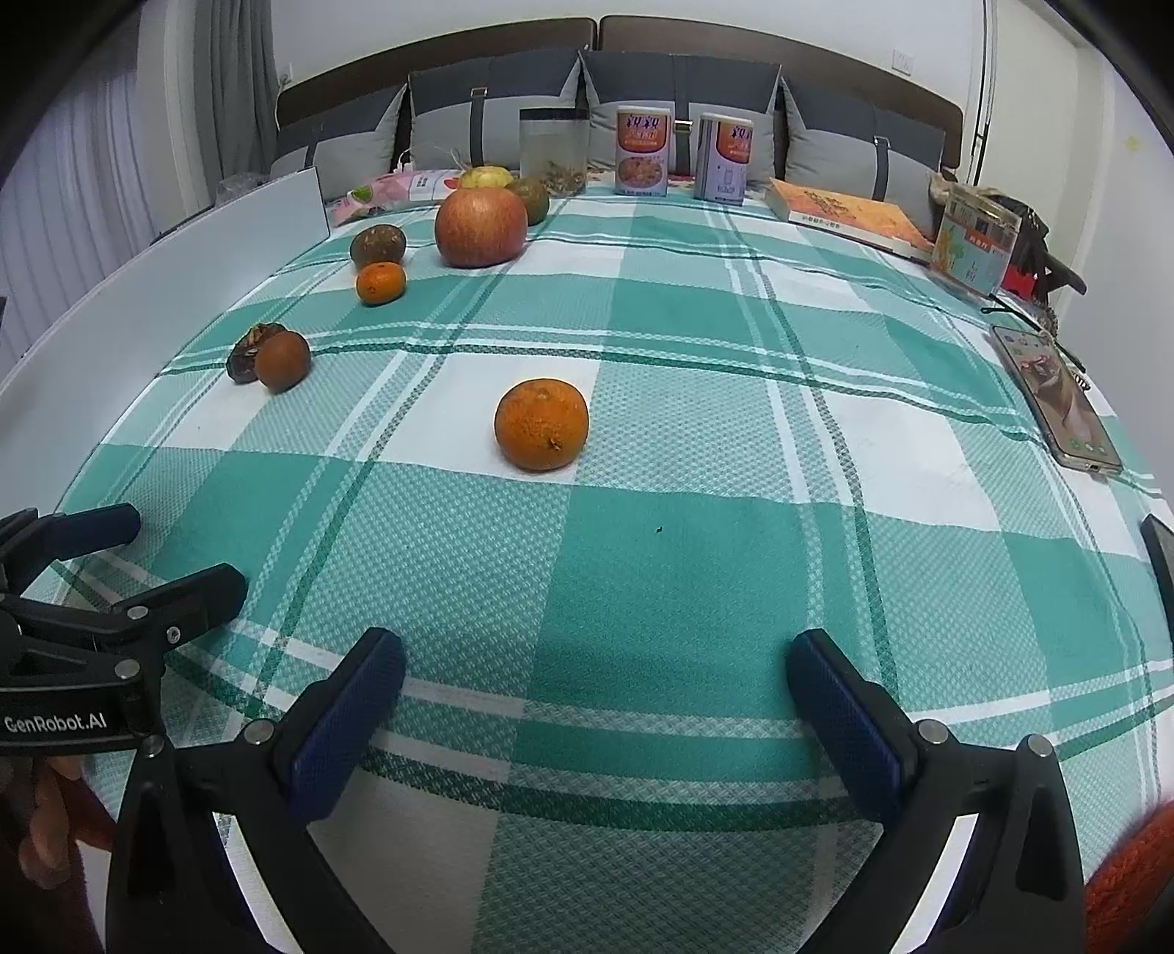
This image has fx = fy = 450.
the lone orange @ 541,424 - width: 0.032 metres.
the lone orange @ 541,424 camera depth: 0.140 metres.
